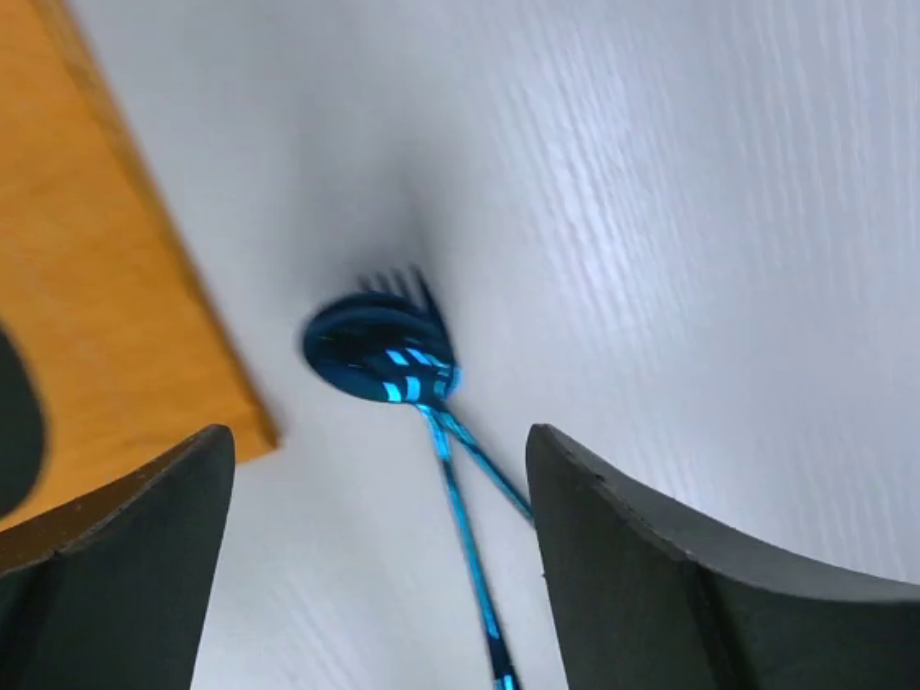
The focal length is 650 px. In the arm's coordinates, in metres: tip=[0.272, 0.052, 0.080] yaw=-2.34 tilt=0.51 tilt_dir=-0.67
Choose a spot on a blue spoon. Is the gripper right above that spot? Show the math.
Blue spoon: at (378, 352)
Spot straight below the gripper: (388, 364)
Offset right in the image ≈ -0.003 m
Offset up in the image ≈ 0.003 m
Image right, in the arm's axes = (cos(yaw), sin(yaw)) = (cos(-2.34), sin(-2.34)) = (-0.696, -0.718)
Image up, in the arm's axes = (-sin(yaw), cos(yaw)) = (0.718, -0.696)
Move = offset right * image right + offset up * image up = -0.003 * (-0.696, -0.718) + 0.003 * (0.718, -0.696) = (0.004, 0.000) m
New position = tip + move = (0.272, 0.052) + (0.004, 0.000) = (0.276, 0.052) m
Length of the move = sqrt(0.004^2 + 0.000^2) = 0.004 m
Lined up (within 0.02 m)? 0.004 < 0.02, so yes
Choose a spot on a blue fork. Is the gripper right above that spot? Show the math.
Blue fork: at (442, 342)
Spot straight below the gripper: (388, 364)
Offset right in the image ≈ 0.016 m
Offset up in the image ≈ 0.003 m
Image right, in the arm's axes = (cos(yaw), sin(yaw)) = (cos(-2.34), sin(-2.34)) = (-0.696, -0.718)
Image up, in the arm's axes = (-sin(yaw), cos(yaw)) = (0.718, -0.696)
Move = offset right * image right + offset up * image up = 0.016 * (-0.696, -0.718) + 0.003 * (0.718, -0.696) = (-0.009, -0.014) m
New position = tip + move = (0.272, 0.052) + (-0.009, -0.014) = (0.263, 0.038) m
Length of the move = sqrt((-0.009)^2 + (-0.014)^2) = 0.017 m
Lined up (within 0.02 m)? 0.017 < 0.02, so yes
